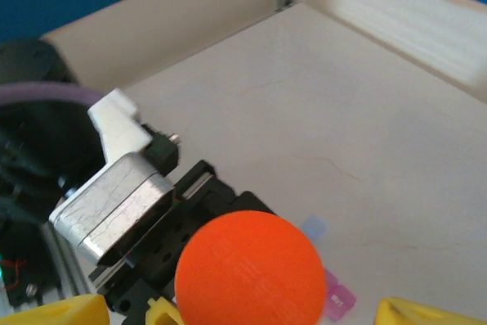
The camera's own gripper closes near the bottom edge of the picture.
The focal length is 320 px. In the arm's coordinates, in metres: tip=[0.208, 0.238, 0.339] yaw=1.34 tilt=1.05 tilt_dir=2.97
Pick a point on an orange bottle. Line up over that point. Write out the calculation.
Orange bottle: at (249, 286)
Where the gripper would land: (242, 314)
Gap right in the image ≈ 0.002 m
Gap up in the image ≈ 0.008 m
Image right, in the arm's axes = (cos(yaw), sin(yaw)) = (cos(1.34), sin(1.34)) = (0.229, 0.973)
Image up, in the arm's axes = (-sin(yaw), cos(yaw)) = (-0.973, 0.229)
Move = gap right × image right + gap up × image up = 0.002 × (0.229, 0.973) + 0.008 × (-0.973, 0.229) = (-0.007, 0.004) m
Goal = tip + move = (0.208, 0.238) + (-0.007, 0.004) = (0.201, 0.242) m
Distance to move = √((-0.007)² + 0.004²) = 0.008 m
Lined up before moving (within 0.02 m)? 0.008 < 0.02, so yes
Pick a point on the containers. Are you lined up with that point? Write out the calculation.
Containers: at (339, 296)
Where the gripper would land: (242, 314)
Gap right in the image ≈ 0.092 m
Gap up in the image ≈ 0.087 m
Image right, in the arm's axes = (cos(yaw), sin(yaw)) = (cos(1.34), sin(1.34)) = (0.229, 0.973)
Image up, in the arm's axes = (-sin(yaw), cos(yaw)) = (-0.973, 0.229)
Move = gap right × image right + gap up × image up = 0.092 × (0.229, 0.973) + 0.087 × (-0.973, 0.229) = (-0.064, 0.109) m
Goal = tip + move = (0.208, 0.238) + (-0.064, 0.109) = (0.144, 0.347) m
Distance to move = √((-0.064)² + 0.109²) = 0.126 m
Lined up (within 0.02 m)? 0.126 ≥ 0.02, so no
